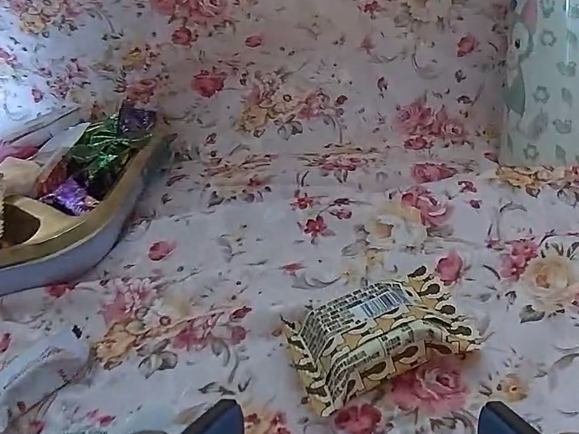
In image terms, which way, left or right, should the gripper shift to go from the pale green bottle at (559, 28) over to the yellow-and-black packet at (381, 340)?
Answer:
Left
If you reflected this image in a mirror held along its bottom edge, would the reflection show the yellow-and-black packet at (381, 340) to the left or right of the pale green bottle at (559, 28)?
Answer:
Left
